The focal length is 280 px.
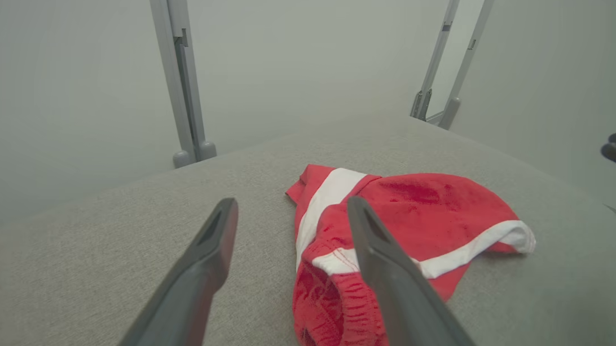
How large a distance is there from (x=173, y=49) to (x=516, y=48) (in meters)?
1.082

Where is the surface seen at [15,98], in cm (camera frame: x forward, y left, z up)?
(43.3, 48.9, 12.5)

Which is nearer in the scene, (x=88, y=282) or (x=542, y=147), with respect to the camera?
(x=88, y=282)

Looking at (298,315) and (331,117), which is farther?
(331,117)

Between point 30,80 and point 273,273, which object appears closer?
point 273,273

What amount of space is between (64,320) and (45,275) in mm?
62

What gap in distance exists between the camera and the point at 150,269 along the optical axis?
0.241 meters

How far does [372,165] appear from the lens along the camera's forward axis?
424 mm

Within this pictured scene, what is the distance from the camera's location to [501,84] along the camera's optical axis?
102.2 cm

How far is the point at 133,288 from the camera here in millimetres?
225

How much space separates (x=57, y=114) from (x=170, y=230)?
0.405 meters

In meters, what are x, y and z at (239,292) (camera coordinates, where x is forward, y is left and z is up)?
(0.230, 0.058, -0.102)

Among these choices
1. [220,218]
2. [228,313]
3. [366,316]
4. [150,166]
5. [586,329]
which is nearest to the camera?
[220,218]

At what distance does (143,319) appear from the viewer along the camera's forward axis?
2.27 inches

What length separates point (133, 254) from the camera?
25.5cm

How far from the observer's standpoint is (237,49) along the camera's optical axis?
0.655 m

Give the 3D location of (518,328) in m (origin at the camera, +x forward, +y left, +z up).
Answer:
(0.232, -0.184, -0.135)

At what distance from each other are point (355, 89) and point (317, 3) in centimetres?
32.4

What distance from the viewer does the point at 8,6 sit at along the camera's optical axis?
381 millimetres

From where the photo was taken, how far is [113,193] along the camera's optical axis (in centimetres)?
35.0

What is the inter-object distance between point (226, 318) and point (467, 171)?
40.3cm

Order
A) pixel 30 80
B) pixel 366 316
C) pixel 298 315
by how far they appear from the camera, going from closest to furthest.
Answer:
1. pixel 366 316
2. pixel 298 315
3. pixel 30 80

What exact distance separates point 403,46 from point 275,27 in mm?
543
